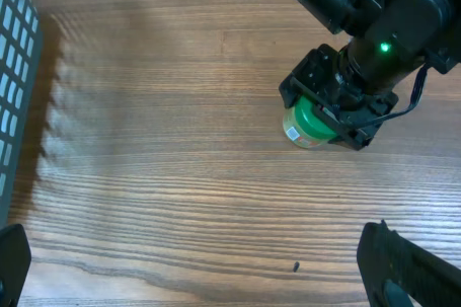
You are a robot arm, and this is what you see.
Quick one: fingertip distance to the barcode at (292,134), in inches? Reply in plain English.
Estimated at 14.1 inches.
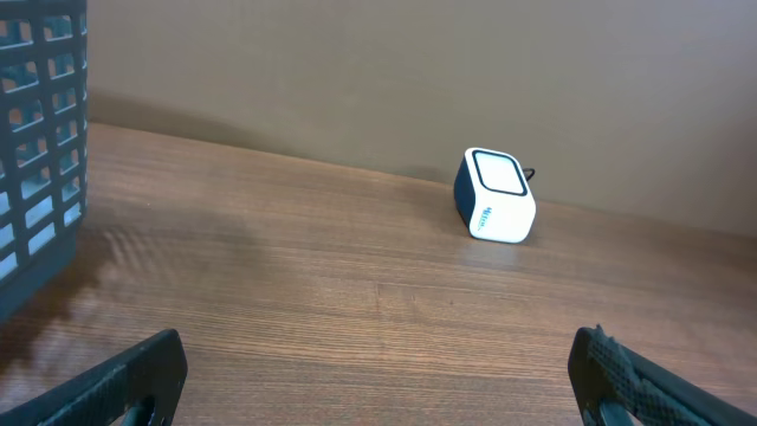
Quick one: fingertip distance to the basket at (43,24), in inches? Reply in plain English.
Estimated at 10.6 inches.
